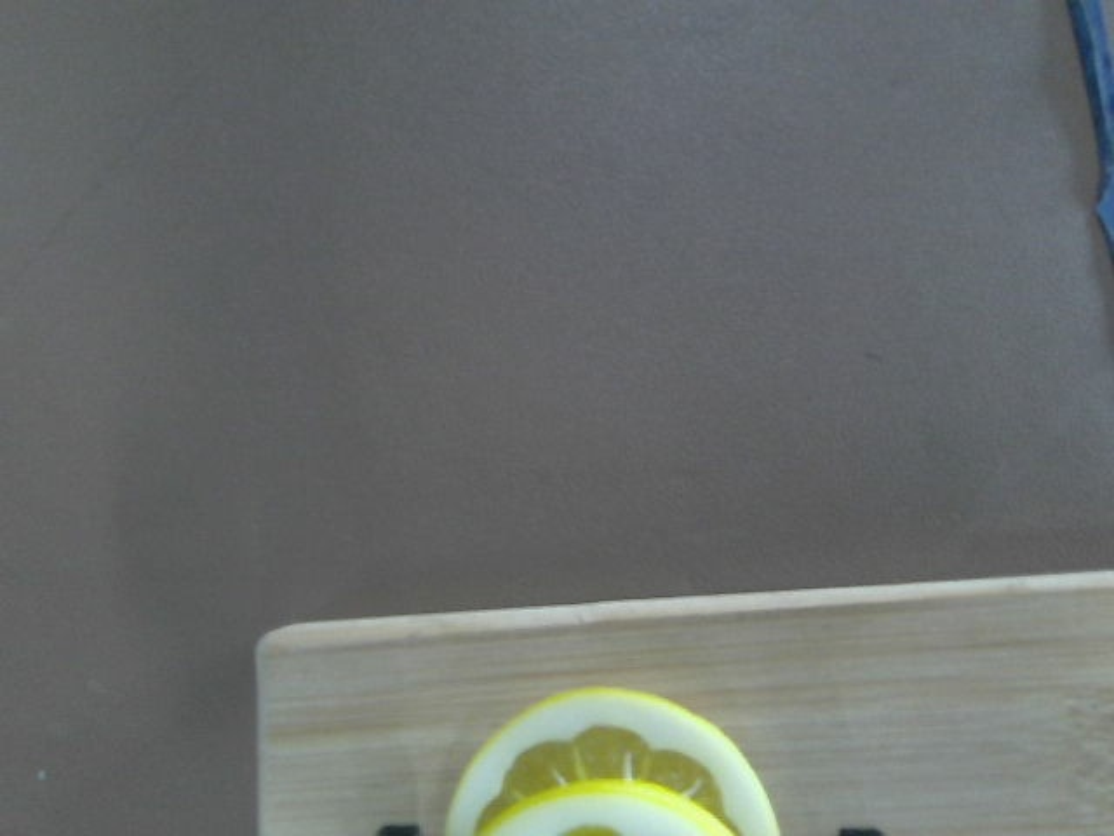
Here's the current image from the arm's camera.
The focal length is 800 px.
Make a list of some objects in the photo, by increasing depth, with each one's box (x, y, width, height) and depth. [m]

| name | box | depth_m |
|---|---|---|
| yellow lemon slice | [446, 688, 332, 148] | 0.141 |
| wooden cutting board | [258, 571, 856, 265] | 0.149 |

